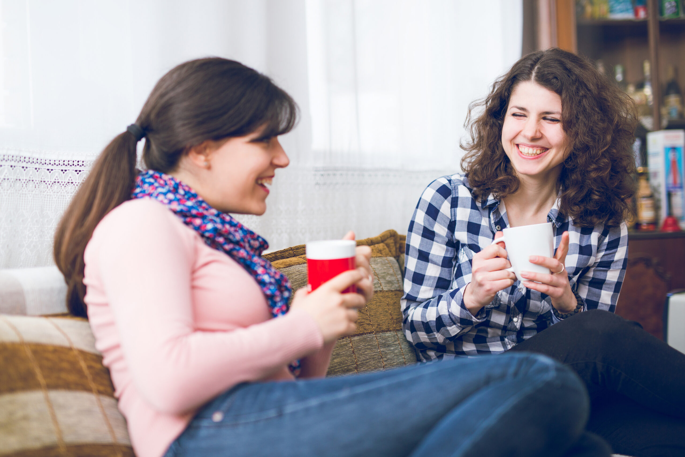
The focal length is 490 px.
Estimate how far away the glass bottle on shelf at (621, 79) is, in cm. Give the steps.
Endpoints: (618, 63), (623, 90)
True size ≈ 13.1 cm
Apparent size = √((623 − 618)² + (90 − 63)²) = 27 px
Depth = focal length × true size ÷ apparent size = 490 × 13.1 ÷ 27 = 237.7 cm
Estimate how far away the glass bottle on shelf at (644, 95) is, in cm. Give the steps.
Endpoints: (644, 61), (649, 130)
True size ≈ 33.1 cm
Apparent size = √((649 − 644)² + (130 − 61)²) = 69 px
Depth = focal length × true size ÷ apparent size = 490 × 33.1 ÷ 69 = 235.1 cm
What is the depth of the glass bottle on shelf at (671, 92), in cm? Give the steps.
Endpoints: (673, 66), (672, 119)
True size ≈ 26.0 cm
Apparent size = √((673 − 672)² + (119 − 66)²) = 53 px
Depth = focal length × true size ÷ apparent size = 490 × 26.0 ÷ 53 = 240.4 cm
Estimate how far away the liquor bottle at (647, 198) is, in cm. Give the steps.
Endpoints: (645, 167), (646, 230)
True size ≈ 28.4 cm
Apparent size = √((646 − 645)² + (230 − 167)²) = 63 px
Depth = focal length × true size ÷ apparent size = 490 × 28.4 ÷ 63 = 220.9 cm
